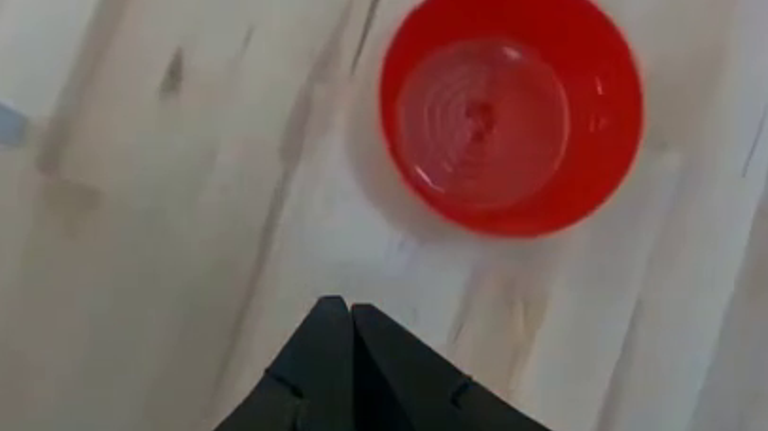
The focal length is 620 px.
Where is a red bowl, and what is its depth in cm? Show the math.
Position in the image: (511, 95)
Edges: (381, 103), (642, 103)
Size in the image = 642 - 381 = 261 px
Actual size ≈ 11.9 cm
Depth = focal length × actual size / size in the image = 620 × 11.9 / 261 = 28.3 cm
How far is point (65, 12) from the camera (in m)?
0.302
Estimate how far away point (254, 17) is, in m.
0.307
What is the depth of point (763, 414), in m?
0.309
